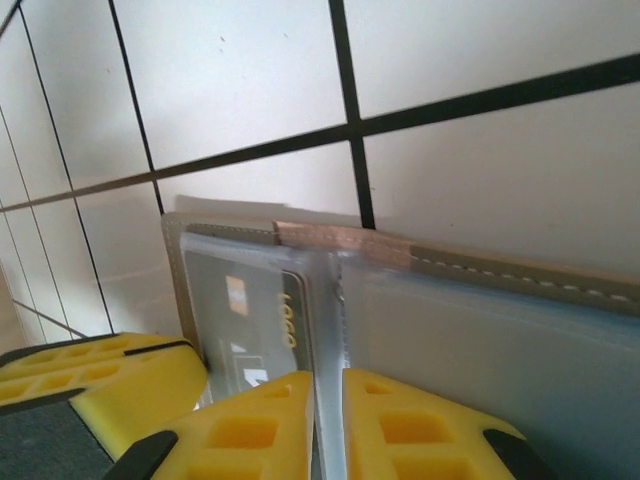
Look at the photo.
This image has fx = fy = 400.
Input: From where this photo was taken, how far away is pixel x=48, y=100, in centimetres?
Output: 21.0 centimetres
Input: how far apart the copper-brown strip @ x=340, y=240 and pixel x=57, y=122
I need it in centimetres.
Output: 19.5 centimetres
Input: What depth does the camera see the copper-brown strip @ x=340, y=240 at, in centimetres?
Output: 9.8 centimetres
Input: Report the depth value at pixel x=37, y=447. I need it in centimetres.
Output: 9.9 centimetres
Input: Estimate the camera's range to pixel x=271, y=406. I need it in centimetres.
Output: 7.2 centimetres
